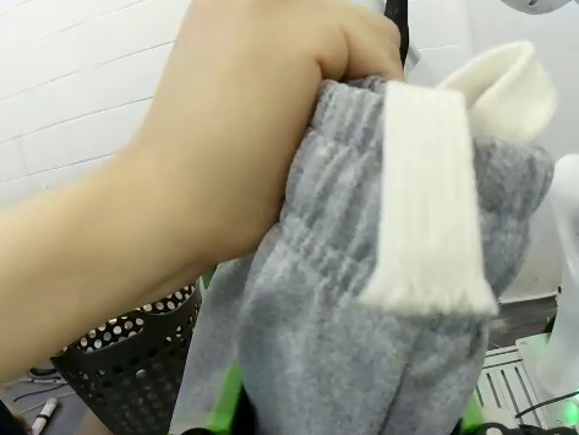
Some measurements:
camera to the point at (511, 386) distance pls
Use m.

0.706 m

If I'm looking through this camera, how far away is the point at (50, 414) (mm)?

1787 mm

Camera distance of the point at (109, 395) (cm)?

47.6 cm

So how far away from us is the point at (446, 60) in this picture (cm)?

167.4 cm

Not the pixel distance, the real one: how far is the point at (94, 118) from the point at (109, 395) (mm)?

1583 mm

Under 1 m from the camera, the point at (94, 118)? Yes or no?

no

